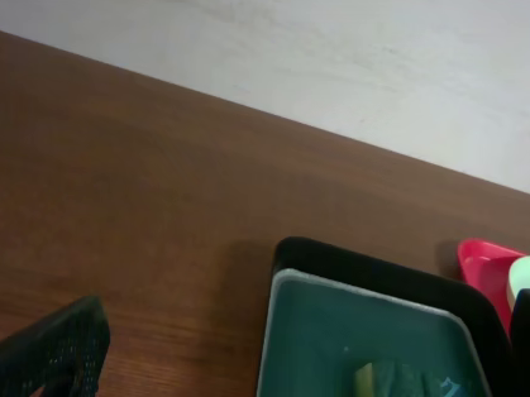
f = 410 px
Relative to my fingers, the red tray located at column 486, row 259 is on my right.
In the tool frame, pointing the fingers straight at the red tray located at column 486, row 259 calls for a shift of 0.198 m to the right and 0.225 m down.
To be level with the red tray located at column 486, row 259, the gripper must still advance 0.304 m.
